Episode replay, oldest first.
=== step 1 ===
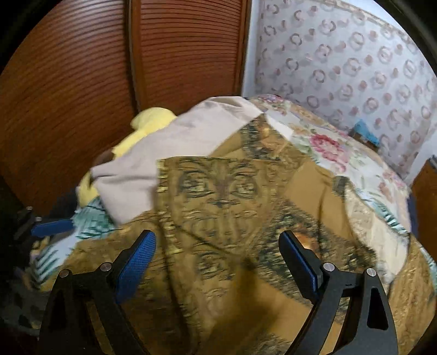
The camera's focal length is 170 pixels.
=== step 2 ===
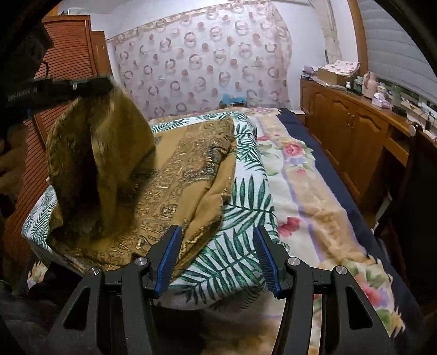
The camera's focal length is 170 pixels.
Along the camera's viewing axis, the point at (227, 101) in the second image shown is 184.3 centimetres out.
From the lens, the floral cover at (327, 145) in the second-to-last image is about 76.9 centimetres away.
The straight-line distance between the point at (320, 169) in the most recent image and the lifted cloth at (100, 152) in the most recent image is 75.8 centimetres.
